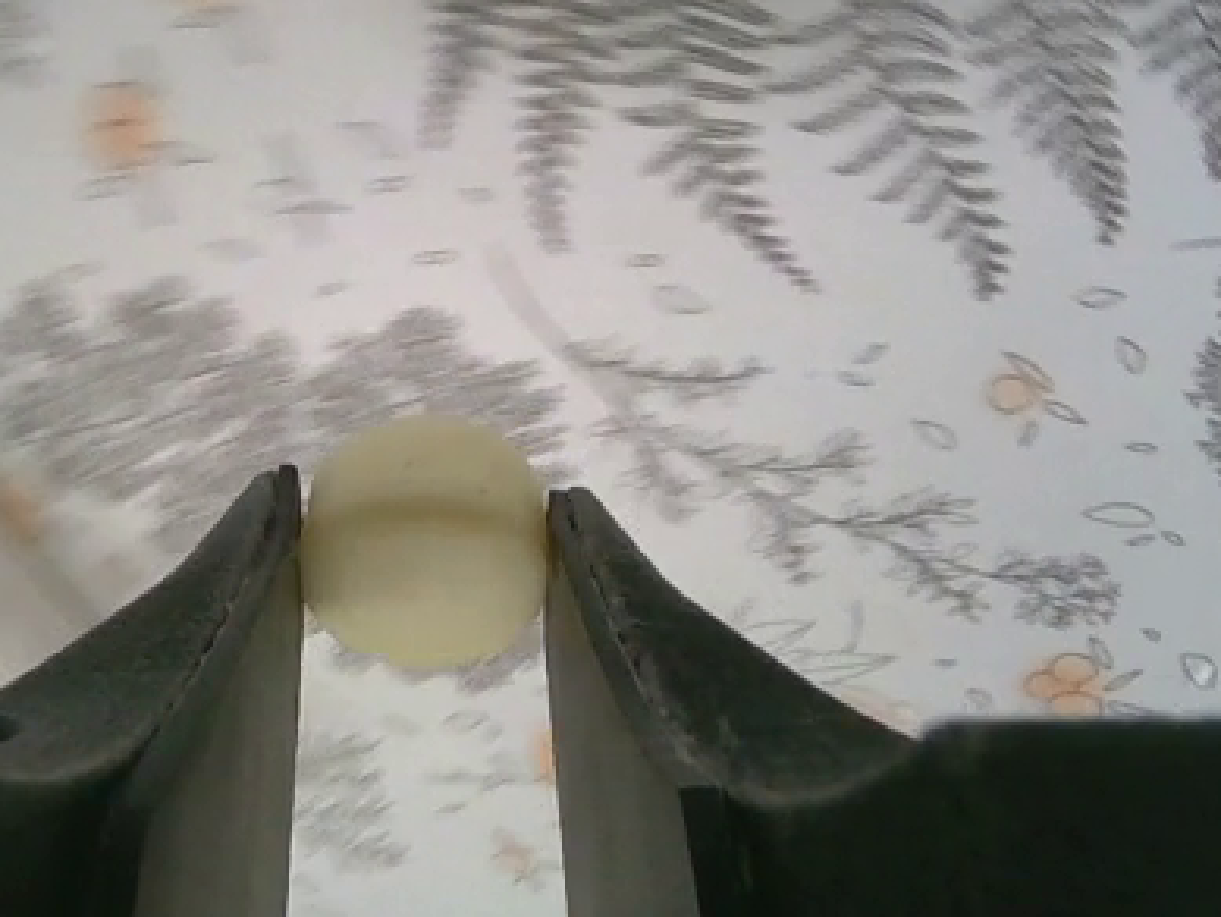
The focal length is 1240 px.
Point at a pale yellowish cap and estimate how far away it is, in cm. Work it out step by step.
Location: (422, 544)
Edges: (425, 416), (425, 673)
Size in pixels = 673 − 416 = 257 px
Actual size ≈ 3.0 cm
Distance from the camera = focal length × actual size / size in pixels = 1240 × 3.0 / 257 = 14.5 cm
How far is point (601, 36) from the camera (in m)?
0.198
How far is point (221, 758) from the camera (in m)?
0.073
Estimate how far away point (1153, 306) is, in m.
0.200
